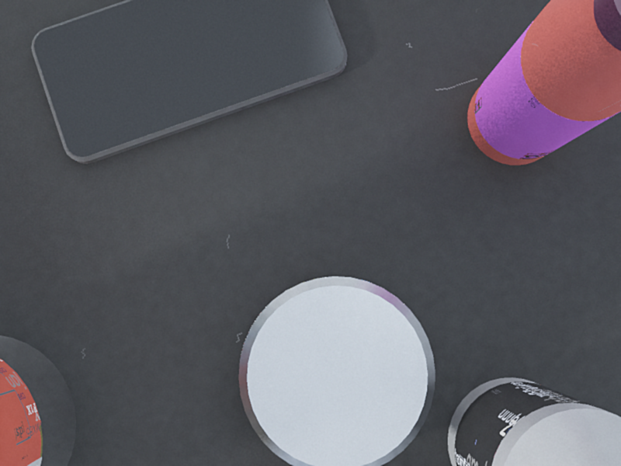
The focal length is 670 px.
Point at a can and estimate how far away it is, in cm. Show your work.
Location: (337, 374)
Opposite edges: (239, 371), (435, 371)
Span in the image = 435 − 239 = 196 px
True span ≈ 8.4 cm
Distance = focal length × true span ÷ span in the image = 670 × 8.4 ÷ 196 = 28.7 cm
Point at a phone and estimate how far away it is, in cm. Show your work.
Location: (178, 66)
Opposite edges: (48, 102), (328, 4)
Span in the image = √((328 − 48)² + (102 − 4)²) = 297 px
True span ≈ 14.4 cm
Distance = focal length × true span ÷ span in the image = 670 × 14.4 ÷ 297 = 32.5 cm
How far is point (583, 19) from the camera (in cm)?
21.1
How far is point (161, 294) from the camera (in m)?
0.323
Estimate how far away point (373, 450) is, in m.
0.282
